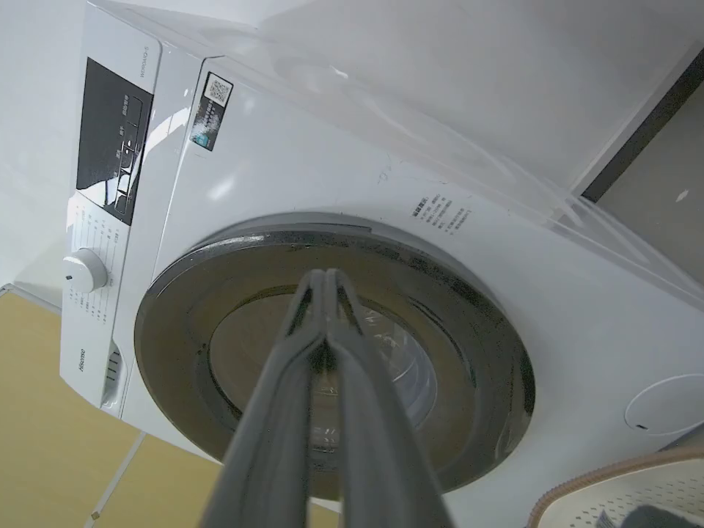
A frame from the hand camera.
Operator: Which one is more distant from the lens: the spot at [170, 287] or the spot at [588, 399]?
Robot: spot at [588, 399]
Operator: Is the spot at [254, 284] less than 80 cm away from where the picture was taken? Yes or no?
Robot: yes
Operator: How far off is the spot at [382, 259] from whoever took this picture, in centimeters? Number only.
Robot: 32.8
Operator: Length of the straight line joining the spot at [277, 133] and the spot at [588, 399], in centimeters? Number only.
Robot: 47.3
